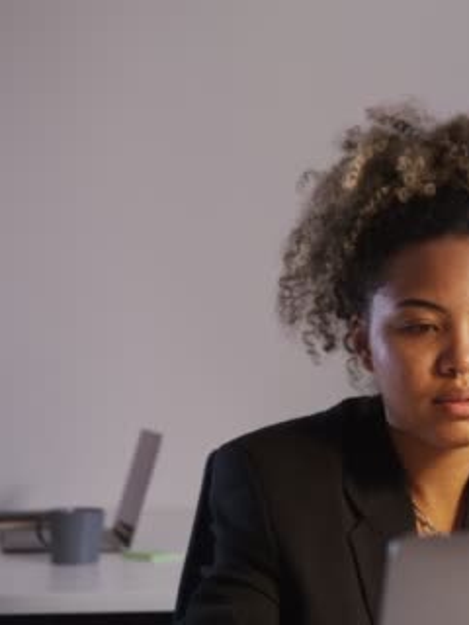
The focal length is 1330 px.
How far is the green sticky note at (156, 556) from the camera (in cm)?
242.8
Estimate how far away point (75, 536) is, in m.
2.363
